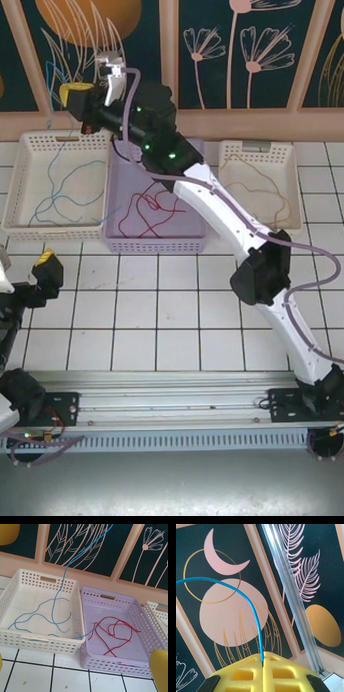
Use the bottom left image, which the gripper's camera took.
Query: In the wrist camera image, what side-to-side and up-down translation aligns the tool tip with the lilac basket near (116,663)? Use cm. Answer in a sentence.
Result: The alignment correction needed for the lilac basket near (116,663) in the gripper's frame is 10.9 centimeters right and 24.7 centimeters down.
Query: How far is the white basket near (34,637) from the end of the gripper fingers? Use cm. Answer in a sentence.
Result: The Euclidean distance from the gripper fingertips to the white basket near (34,637) is 29.2 centimeters.
Query: From the fingertips, how far forward (along the gripper axis) is the lilac basket near (116,663)? Use cm. Answer in a sentence.
Result: The along-axis distance from the fingertips to the lilac basket near (116,663) works out to 21.0 centimeters.
